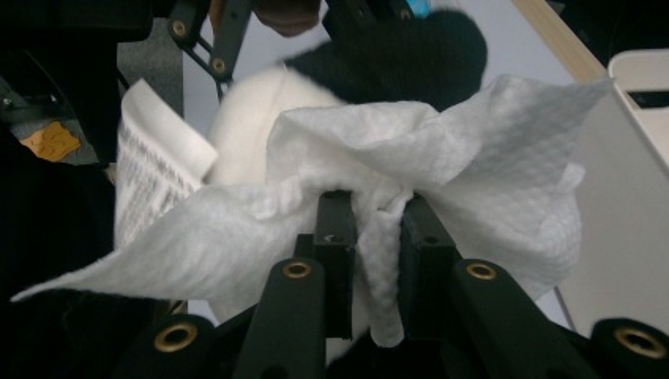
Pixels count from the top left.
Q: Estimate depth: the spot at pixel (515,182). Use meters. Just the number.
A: 0.089
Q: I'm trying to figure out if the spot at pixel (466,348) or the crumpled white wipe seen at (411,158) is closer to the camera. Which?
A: spot at pixel (466,348)
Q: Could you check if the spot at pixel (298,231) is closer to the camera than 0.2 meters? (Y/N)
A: Y
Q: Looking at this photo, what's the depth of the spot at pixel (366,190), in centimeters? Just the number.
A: 9.8
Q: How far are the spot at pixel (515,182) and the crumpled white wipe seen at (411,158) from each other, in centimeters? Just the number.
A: 2.9
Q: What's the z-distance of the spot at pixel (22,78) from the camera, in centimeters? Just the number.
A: 114.9
